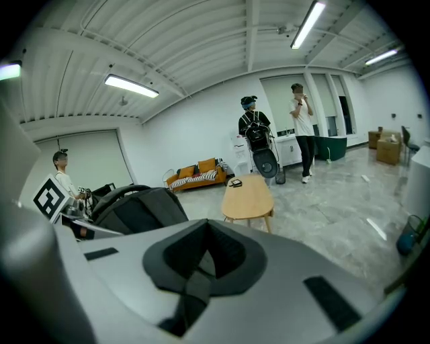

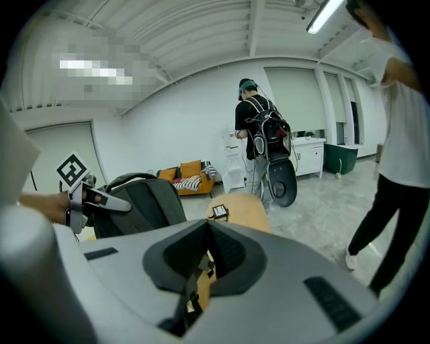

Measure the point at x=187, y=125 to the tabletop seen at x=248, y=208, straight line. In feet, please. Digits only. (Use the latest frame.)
6
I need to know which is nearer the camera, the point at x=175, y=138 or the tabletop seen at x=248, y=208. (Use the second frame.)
tabletop seen at x=248, y=208
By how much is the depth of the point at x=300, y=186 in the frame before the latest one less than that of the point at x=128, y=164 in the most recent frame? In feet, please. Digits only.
3
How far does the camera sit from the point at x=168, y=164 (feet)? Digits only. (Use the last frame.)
8
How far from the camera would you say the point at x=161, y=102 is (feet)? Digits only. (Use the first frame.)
8
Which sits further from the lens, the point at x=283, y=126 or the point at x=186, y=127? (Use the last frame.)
point at x=186, y=127
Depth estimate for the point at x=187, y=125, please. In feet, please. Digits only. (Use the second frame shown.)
7
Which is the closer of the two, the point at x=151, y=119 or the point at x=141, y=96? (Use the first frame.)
point at x=141, y=96
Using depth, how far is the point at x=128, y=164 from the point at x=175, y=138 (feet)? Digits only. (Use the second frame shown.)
5
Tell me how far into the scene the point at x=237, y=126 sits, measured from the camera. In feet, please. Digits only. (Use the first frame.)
8
